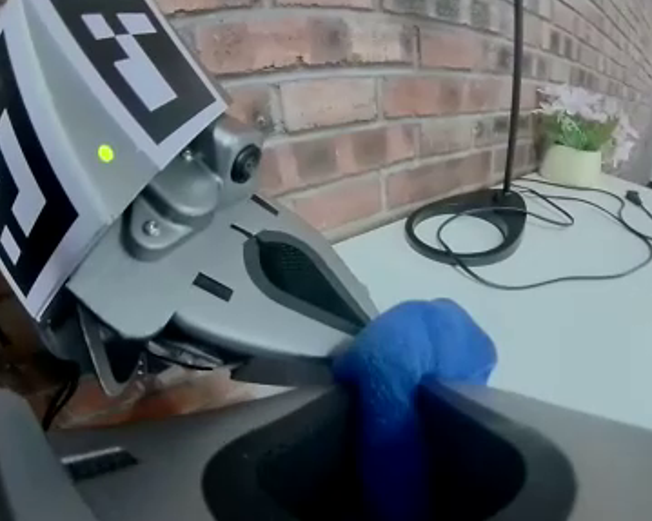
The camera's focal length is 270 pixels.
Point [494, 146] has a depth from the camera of 0.387 m.
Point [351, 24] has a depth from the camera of 0.223 m.
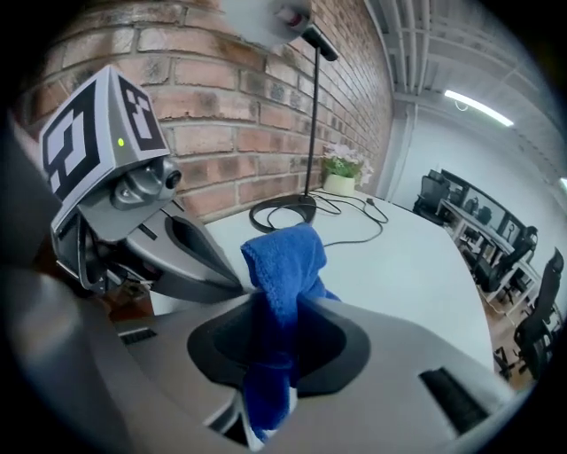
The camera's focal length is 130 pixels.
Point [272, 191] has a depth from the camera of 0.373 m.
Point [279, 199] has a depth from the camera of 0.363 m.
